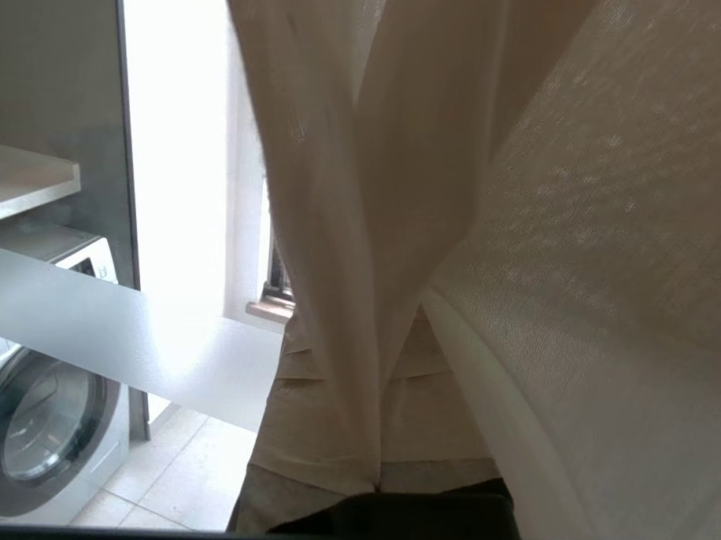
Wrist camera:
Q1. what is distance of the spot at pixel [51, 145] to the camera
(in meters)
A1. Depth: 1.313 m.

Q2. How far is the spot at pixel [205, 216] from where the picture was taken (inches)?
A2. That's 69.6 in.

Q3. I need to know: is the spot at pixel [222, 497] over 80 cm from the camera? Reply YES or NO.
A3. YES

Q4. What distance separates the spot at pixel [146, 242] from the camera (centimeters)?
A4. Roughly 144.9 cm.

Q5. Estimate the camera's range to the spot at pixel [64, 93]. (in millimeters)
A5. It's roughly 1231 mm from the lens.

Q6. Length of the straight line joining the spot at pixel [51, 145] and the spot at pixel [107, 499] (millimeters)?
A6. Estimated: 1063 mm.

